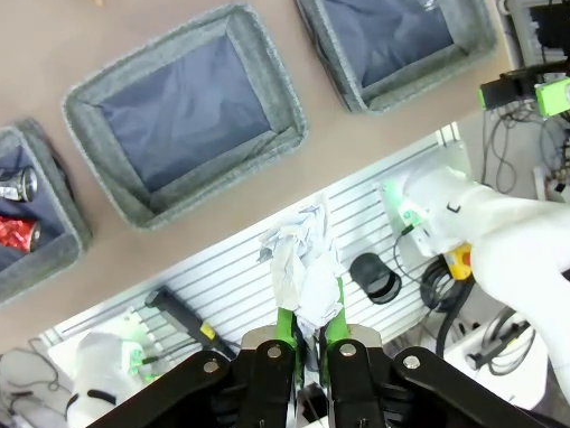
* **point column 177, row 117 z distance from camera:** 56.8 cm.
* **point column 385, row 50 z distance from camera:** 61.0 cm.
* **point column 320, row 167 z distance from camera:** 65.5 cm.
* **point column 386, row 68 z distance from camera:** 62.0 cm.
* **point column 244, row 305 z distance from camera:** 86.7 cm.
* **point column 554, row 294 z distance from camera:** 47.5 cm.
